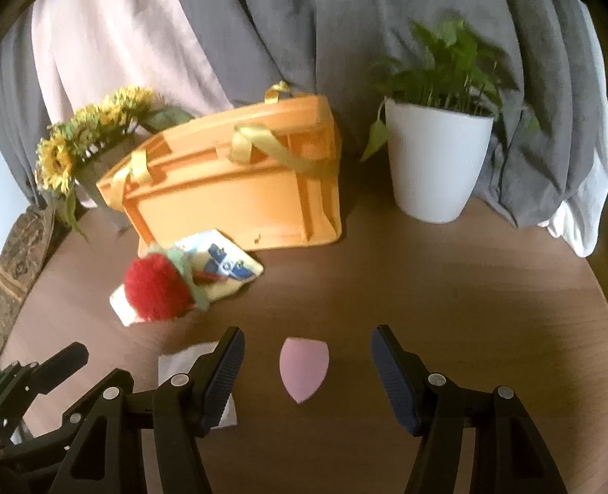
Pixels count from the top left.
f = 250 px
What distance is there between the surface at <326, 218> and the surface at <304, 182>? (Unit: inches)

Around 2.2 inches

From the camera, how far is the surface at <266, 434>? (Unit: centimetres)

Around 15.4 centimetres

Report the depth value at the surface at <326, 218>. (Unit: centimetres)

Around 27.8 centimetres

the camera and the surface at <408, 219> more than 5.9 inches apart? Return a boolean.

True

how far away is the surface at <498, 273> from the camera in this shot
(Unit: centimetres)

Around 23.1 centimetres

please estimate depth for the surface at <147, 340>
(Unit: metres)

Around 0.227 metres

